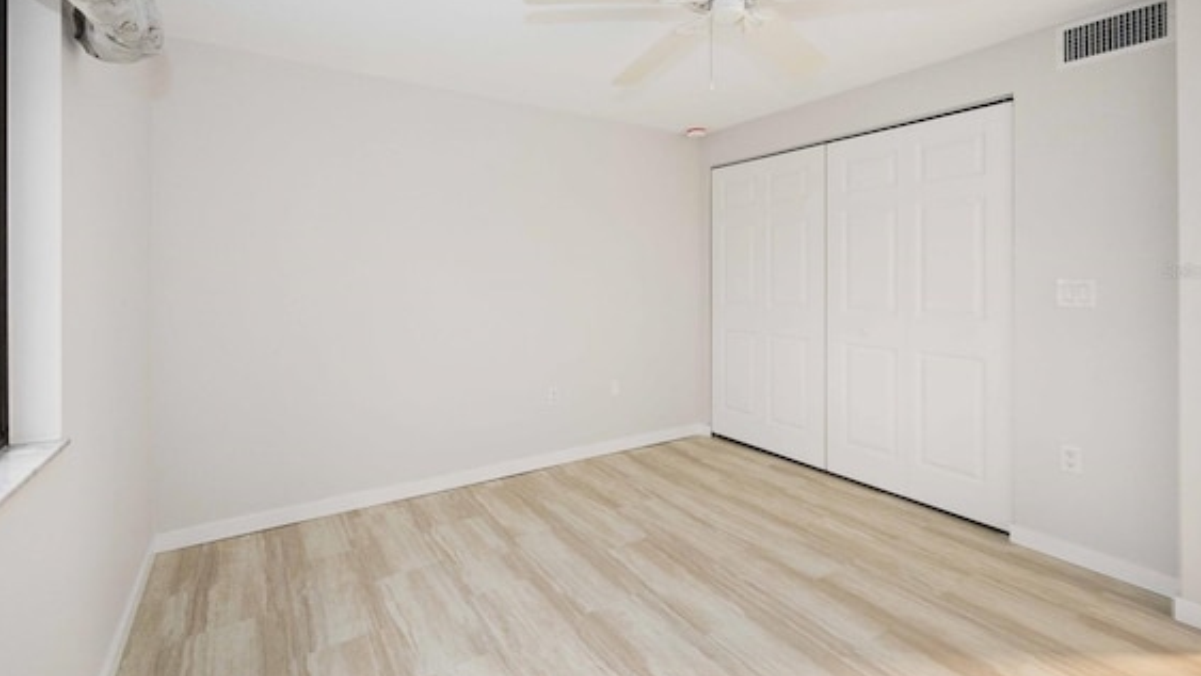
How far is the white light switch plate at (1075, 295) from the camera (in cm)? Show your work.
Edges: (1054, 293), (1096, 293)
Actual size ~ 19.1 cm
Size in pixels = 1096 - 1054 = 42 px
Focal length ~ 530 px
Distance from the camera = focal length * actual size / size in pixels = 530 * 19.1 / 42 = 241.0 cm
